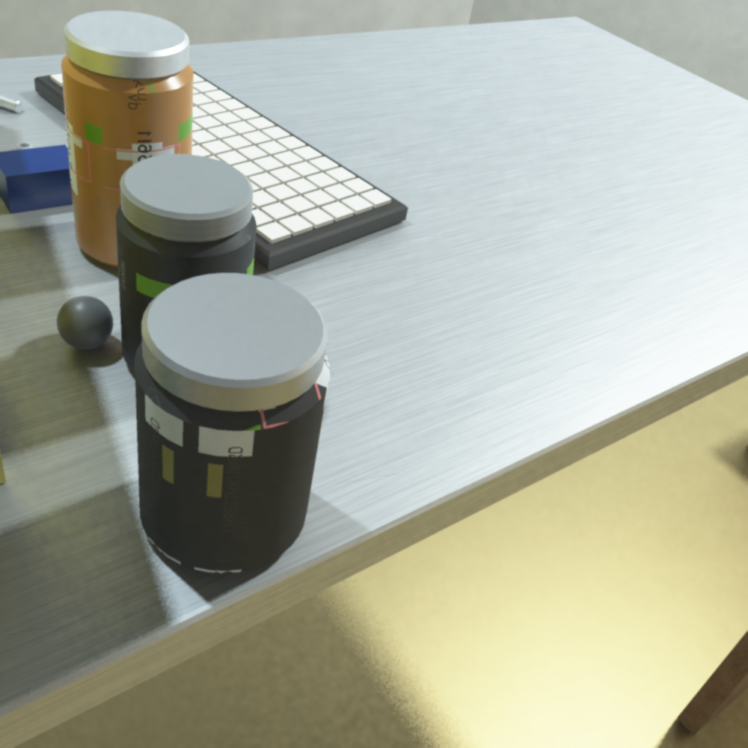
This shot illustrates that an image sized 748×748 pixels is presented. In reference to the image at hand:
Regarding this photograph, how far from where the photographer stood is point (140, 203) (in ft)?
1.202

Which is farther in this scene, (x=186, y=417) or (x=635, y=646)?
(x=635, y=646)

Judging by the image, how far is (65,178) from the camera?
21.17 inches

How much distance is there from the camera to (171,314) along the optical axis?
0.995 ft

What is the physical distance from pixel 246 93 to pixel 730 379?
47.6 cm

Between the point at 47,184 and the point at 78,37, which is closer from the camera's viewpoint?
the point at 78,37

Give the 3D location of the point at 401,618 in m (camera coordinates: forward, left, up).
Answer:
(1.240, -0.041, -0.370)

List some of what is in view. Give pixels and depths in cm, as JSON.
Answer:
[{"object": "block", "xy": [35, 179], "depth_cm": 52.7}]

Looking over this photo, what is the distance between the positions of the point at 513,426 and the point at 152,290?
205 millimetres

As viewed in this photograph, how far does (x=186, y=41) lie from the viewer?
447mm

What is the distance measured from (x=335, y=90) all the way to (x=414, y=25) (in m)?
0.522

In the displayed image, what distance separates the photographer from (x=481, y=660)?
1.208 m

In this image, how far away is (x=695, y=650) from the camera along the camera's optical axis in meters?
1.282

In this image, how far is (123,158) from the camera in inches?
17.86

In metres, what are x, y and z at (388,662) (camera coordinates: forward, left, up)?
(1.181, -0.021, -0.415)

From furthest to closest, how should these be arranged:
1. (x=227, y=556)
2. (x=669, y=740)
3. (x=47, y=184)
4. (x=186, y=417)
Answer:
1. (x=669, y=740)
2. (x=47, y=184)
3. (x=227, y=556)
4. (x=186, y=417)

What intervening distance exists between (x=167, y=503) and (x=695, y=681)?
3.787 feet

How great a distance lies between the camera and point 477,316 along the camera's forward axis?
52.9 cm
